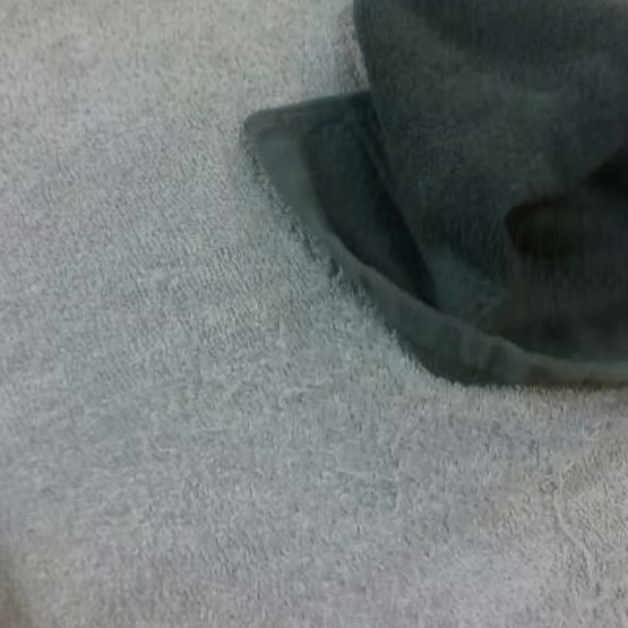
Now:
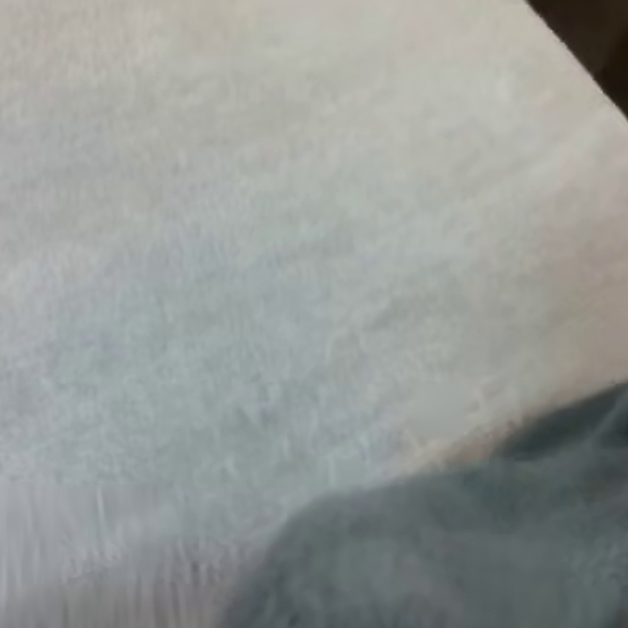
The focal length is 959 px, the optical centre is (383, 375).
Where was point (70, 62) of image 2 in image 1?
out of view
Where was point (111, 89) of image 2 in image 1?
out of view
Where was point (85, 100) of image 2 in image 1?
out of view
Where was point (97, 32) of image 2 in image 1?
out of view
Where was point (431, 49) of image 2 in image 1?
out of view
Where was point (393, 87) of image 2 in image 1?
out of view
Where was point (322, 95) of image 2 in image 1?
out of view
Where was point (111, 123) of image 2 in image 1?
out of view
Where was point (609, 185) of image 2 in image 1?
out of view
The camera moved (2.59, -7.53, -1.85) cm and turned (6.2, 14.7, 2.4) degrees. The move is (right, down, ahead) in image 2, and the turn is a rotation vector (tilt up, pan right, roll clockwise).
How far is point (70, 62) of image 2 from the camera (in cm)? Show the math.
Same point in image 1: out of view, so can't triangulate
Depth by eye ≈ 44.2 cm
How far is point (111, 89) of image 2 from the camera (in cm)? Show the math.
Same point in image 1: out of view, so can't triangulate
Depth by eye ≈ 44.3 cm
